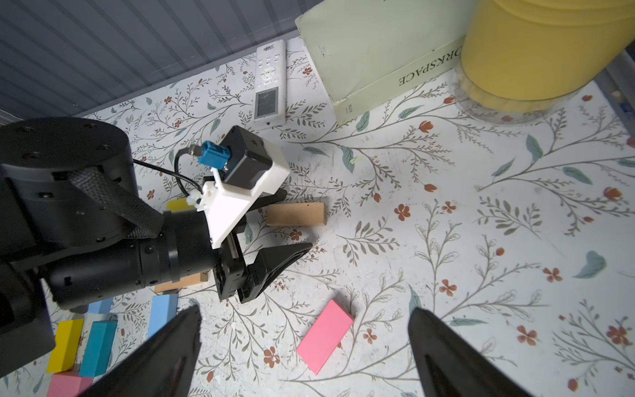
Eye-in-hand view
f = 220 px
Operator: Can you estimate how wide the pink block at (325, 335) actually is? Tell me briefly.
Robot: Probably around 2.9 centimeters.
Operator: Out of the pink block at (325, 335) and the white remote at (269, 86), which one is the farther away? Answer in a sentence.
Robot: The white remote, it's more distant.
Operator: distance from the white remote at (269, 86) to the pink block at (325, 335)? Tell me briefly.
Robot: Just about 33.0 centimeters.
